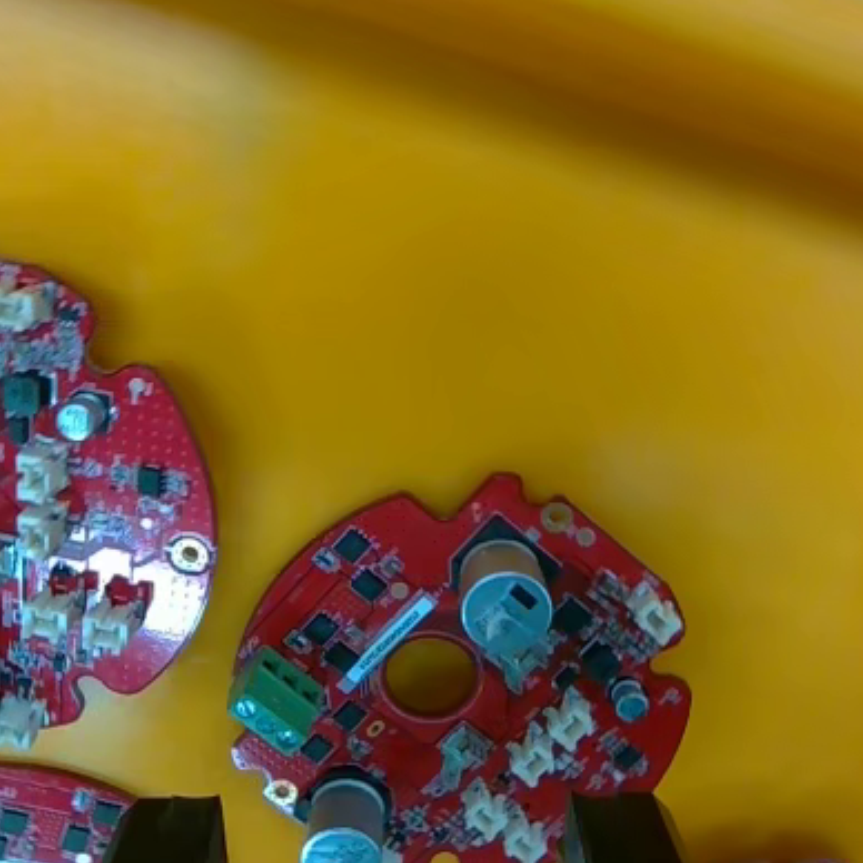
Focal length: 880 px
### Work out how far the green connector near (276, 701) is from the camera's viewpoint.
16.5 centimetres.

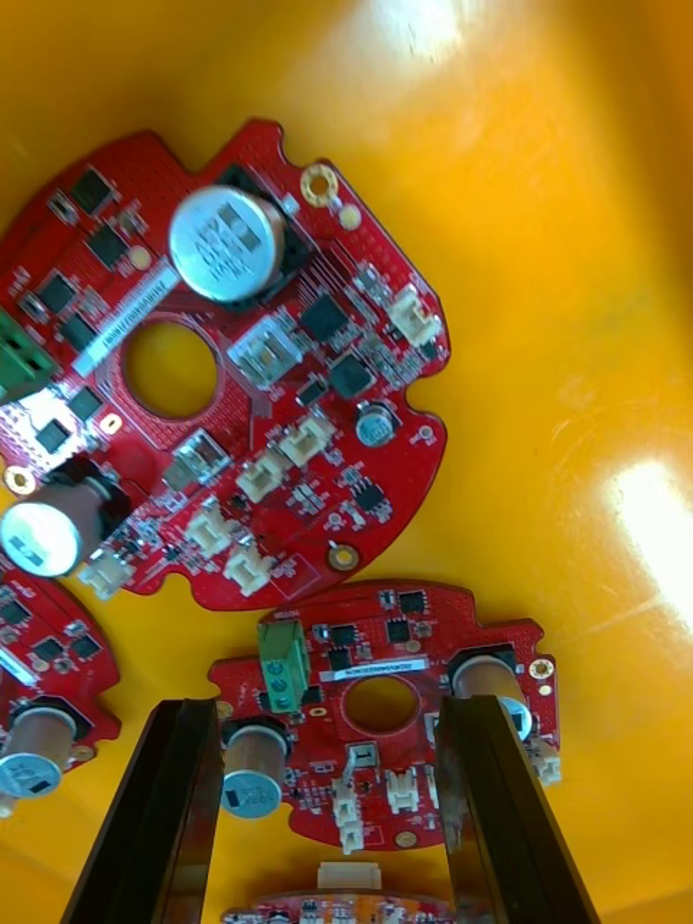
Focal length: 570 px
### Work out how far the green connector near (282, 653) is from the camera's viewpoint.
12.9 centimetres.

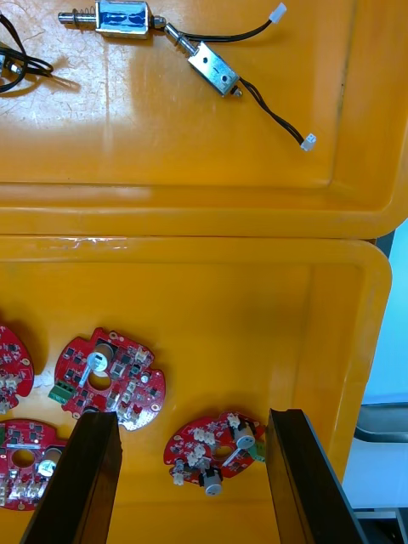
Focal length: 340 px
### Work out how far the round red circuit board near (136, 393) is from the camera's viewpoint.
26.6 centimetres.

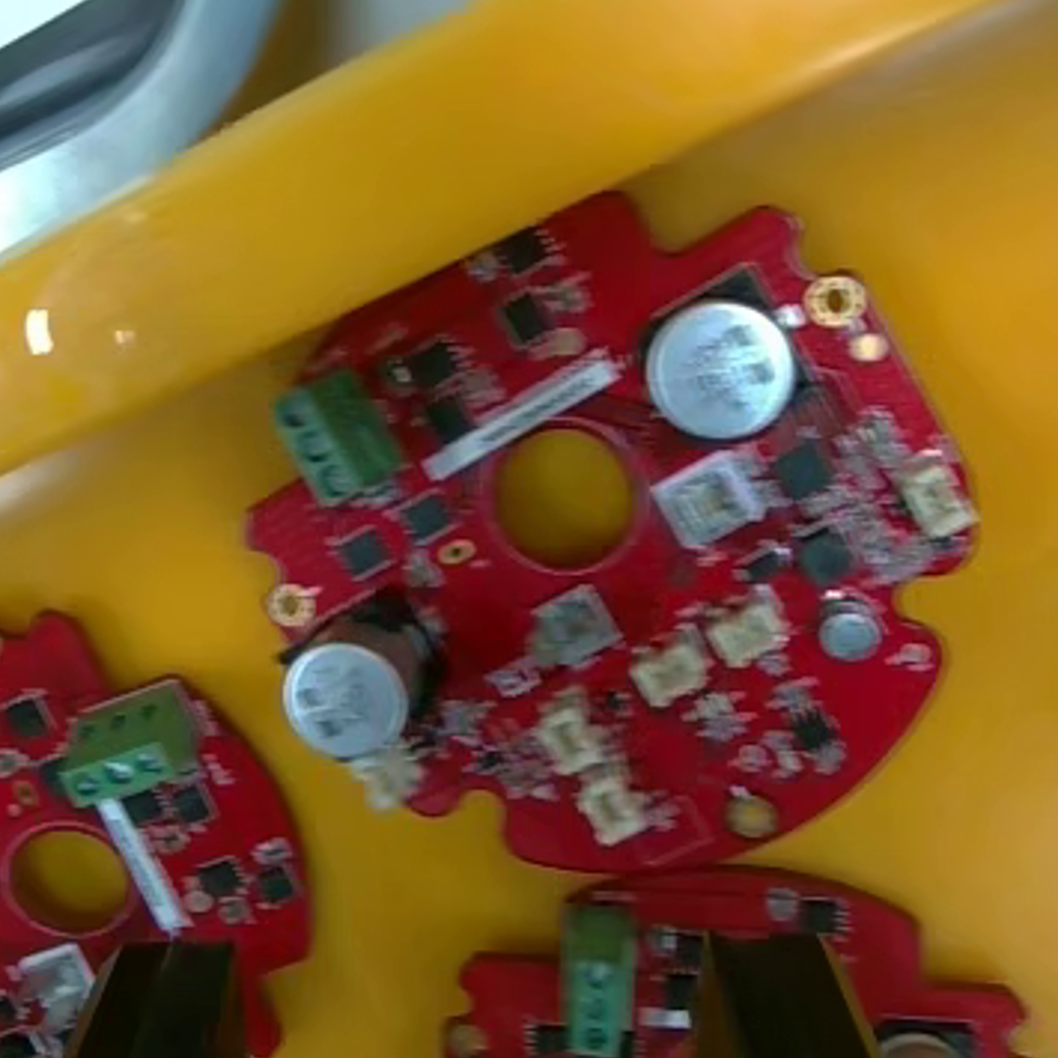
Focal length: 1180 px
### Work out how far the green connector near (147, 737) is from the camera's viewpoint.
16.5 centimetres.

